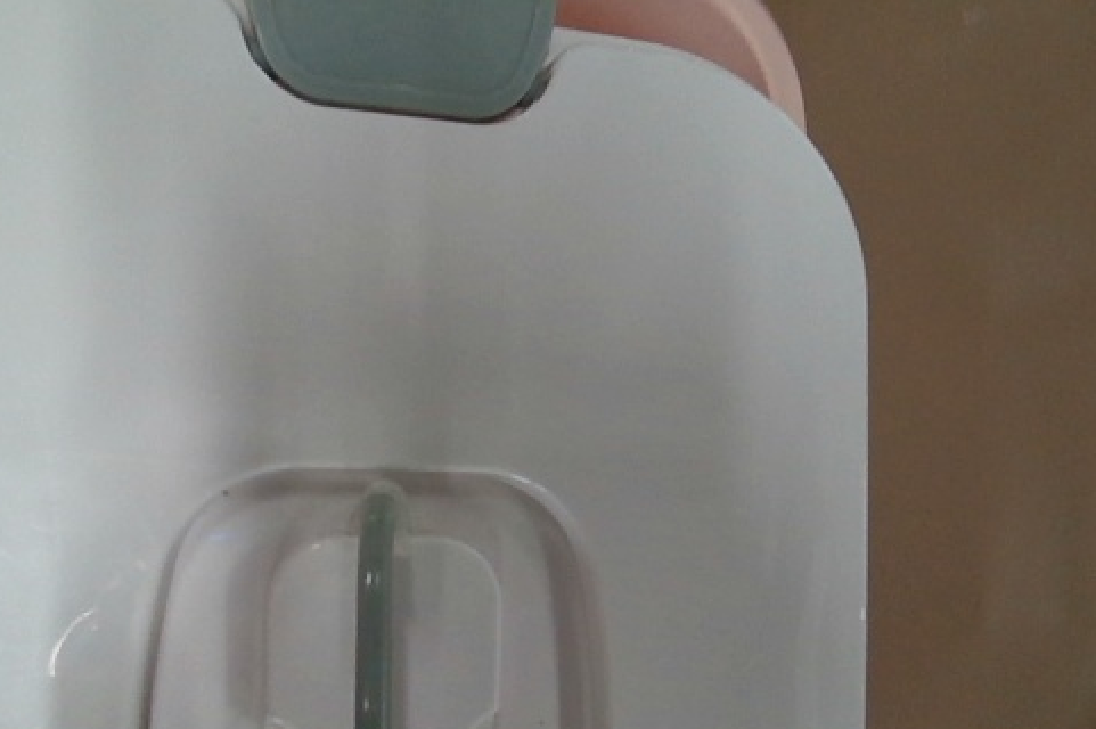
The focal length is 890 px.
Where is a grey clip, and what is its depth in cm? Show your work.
Pixel: (354, 33)
Endpoints: (252, 16), (542, 64)
Apparent size = sqrt((542 - 252)**2 + (64 - 16)**2) = 294 px
Real size ~ 6.8 cm
Distance = focal length * real size / apparent size = 890 * 6.8 / 294 = 20.6 cm
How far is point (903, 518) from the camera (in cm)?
45.6
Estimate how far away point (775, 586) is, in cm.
22.4
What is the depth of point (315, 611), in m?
0.209
